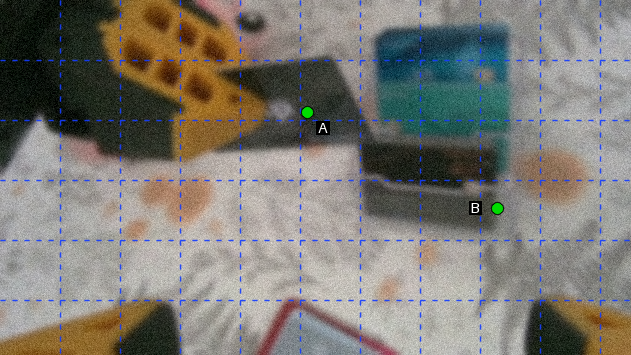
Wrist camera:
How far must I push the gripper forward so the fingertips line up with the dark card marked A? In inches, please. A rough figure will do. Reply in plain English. The gripper's remaining advance to be level with the dark card marked A is 4 in.
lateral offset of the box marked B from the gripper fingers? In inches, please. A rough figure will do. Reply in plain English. Measured left/right from the fingertips, the box marked B sits 4 in right.
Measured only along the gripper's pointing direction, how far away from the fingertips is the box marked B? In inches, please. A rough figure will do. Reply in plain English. The approach depth from the fingertips to the box marked B is about 7 in.
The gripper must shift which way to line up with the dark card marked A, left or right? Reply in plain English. In the photo, the dark card marked A is found to the left of the gripper.
